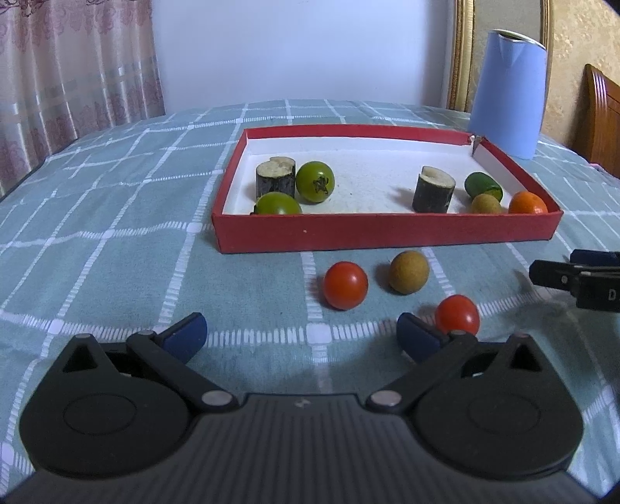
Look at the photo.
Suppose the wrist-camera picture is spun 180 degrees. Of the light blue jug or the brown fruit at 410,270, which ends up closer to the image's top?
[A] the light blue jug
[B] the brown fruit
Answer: [B] the brown fruit
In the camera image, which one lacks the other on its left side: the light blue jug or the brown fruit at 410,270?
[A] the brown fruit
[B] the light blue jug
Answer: [A] the brown fruit
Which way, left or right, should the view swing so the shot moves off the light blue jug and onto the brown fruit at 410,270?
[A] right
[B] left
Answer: [B] left
